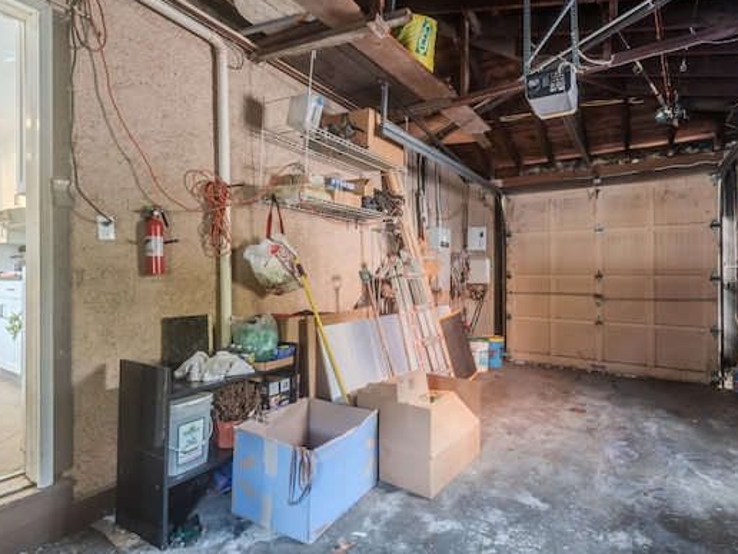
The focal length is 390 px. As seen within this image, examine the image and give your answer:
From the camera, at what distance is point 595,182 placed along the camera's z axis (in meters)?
5.21

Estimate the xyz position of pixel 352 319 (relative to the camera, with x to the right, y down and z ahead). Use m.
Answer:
(-0.12, 0.35, 3.13)

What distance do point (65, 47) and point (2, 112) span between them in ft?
11.9

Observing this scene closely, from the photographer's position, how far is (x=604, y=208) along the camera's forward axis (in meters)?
5.21

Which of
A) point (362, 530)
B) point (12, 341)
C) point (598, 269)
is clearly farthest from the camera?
point (598, 269)

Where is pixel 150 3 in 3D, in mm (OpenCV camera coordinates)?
(-1161, -1464, 2136)

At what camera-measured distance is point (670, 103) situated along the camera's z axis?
3655 mm

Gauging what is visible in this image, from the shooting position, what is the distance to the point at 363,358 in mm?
3066

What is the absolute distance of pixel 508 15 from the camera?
3.17m

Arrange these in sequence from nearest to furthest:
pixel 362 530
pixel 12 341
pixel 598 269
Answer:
pixel 362 530
pixel 12 341
pixel 598 269

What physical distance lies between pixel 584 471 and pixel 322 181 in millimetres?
2609

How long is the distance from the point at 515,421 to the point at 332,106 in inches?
129

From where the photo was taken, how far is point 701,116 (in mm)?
4413

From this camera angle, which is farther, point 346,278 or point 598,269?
point 598,269

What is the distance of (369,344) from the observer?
3184 mm

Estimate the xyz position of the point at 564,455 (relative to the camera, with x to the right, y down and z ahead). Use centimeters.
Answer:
(140, 127, 268)

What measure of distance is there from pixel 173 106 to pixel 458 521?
277 cm

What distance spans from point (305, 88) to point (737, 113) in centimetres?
458

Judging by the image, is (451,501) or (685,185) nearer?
(451,501)

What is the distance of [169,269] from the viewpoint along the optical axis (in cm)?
229

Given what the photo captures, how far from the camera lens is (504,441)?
2925 mm

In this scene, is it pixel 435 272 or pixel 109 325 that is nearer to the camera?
pixel 109 325

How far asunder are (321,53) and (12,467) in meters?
3.16
